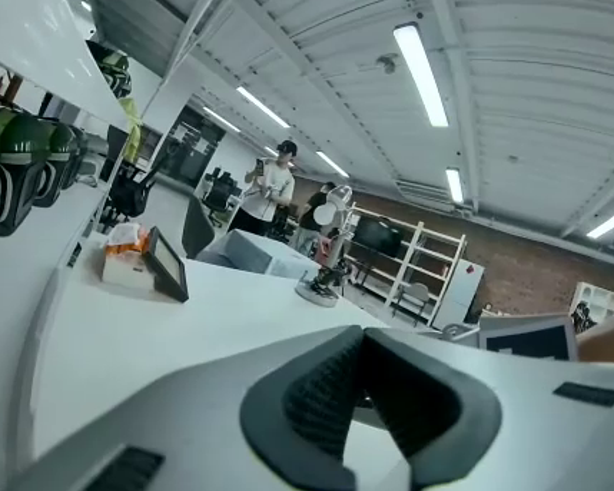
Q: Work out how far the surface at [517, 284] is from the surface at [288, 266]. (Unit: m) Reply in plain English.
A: The distance separating the surface at [517, 284] and the surface at [288, 266] is roughly 4.366 m.
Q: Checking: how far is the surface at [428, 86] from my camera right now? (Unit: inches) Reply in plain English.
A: The estimated depth of the surface at [428, 86] from the camera is 52.8 in.
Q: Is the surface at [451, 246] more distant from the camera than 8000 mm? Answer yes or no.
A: no
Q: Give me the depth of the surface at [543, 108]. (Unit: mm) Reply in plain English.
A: From where the picture was taken, the surface at [543, 108] is about 973 mm away.
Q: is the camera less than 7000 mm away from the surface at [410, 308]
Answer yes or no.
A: yes
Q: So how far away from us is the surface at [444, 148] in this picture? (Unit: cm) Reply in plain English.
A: The surface at [444, 148] is at a depth of 253.0 cm.
